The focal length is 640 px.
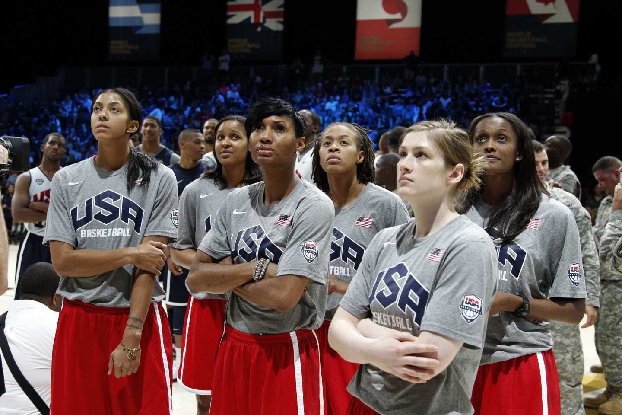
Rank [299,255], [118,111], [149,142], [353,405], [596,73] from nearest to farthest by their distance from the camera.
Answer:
[353,405] → [299,255] → [118,111] → [149,142] → [596,73]

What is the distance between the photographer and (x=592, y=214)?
10.8m

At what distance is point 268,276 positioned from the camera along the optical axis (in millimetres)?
2432

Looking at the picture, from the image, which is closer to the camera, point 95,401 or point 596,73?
point 95,401

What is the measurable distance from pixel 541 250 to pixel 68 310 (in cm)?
201

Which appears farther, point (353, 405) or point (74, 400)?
point (74, 400)

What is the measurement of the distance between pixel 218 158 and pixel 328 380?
150cm

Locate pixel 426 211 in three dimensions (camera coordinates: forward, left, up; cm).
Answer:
(199, -36, -1)

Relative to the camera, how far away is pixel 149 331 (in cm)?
290

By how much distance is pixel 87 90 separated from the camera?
20969mm

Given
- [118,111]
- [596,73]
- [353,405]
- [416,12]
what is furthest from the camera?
[416,12]

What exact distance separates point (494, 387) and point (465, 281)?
0.73 m

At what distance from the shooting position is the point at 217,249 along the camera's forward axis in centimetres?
262

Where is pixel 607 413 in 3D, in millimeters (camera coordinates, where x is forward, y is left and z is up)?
(4641, -2148, -1493)

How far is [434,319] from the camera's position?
1780mm

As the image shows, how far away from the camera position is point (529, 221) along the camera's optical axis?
244 cm

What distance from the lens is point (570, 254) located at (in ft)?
7.79

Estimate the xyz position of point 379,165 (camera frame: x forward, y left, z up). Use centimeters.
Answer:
(491, -52, 32)

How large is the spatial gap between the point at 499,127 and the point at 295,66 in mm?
17052

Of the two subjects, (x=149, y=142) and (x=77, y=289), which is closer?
(x=77, y=289)

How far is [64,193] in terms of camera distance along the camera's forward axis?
289 centimetres

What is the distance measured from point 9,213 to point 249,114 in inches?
506

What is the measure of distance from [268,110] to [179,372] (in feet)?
5.92
